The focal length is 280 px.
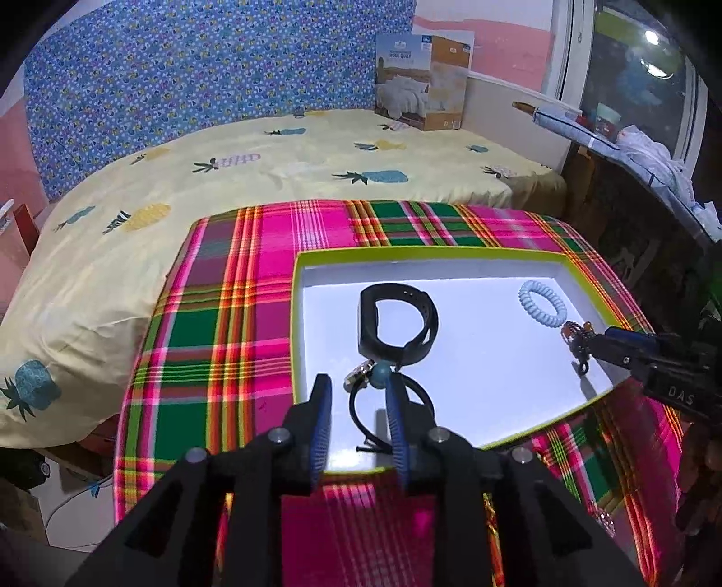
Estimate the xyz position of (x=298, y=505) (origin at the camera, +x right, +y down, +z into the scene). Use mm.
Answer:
(-30, 98, 112)

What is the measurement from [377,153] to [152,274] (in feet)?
2.19

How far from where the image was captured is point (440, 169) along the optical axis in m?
0.67

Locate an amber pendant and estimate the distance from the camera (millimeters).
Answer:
[574, 329], 187 millimeters

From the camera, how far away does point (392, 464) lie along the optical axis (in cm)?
13.0

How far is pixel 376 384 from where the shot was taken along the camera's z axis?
0.16 meters

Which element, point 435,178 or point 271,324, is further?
point 435,178

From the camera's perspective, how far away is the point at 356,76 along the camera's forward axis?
105.8 cm

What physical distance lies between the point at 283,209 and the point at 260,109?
1092mm

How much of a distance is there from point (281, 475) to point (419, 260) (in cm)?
18.9

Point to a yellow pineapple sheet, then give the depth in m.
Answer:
(271, 163), 0.623 m

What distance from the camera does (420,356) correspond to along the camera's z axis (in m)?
0.17

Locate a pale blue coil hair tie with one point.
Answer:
(542,301)

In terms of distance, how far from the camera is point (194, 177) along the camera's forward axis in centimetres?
55.7

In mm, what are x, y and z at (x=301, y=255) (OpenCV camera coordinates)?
(-40, -39, 196)

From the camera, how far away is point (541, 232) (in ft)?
1.07

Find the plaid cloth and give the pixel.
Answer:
[217,325]

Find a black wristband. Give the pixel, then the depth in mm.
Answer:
[397, 323], 197 mm

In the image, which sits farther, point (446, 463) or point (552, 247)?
point (552, 247)

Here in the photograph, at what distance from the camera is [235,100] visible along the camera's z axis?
0.86m

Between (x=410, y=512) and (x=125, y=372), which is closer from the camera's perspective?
(x=410, y=512)

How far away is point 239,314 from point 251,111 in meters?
1.22

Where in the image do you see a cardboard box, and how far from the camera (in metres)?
(422, 81), 0.919 metres
